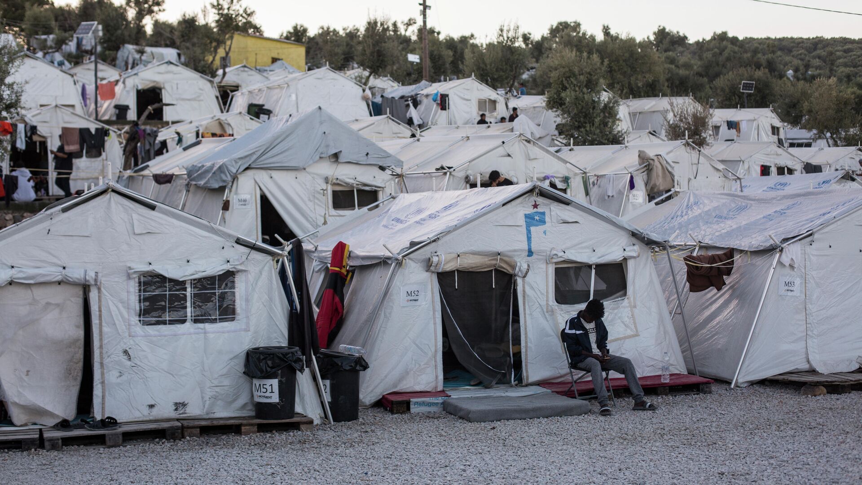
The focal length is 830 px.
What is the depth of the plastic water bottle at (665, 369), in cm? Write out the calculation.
Opposite edges: (665, 352), (665, 382)
Actual size ≈ 38.2 cm
Apparent size = 382 - 352 = 30 px
Depth = focal length × actual size / apparent size = 830 × 38.2 / 30 = 1056.9 cm
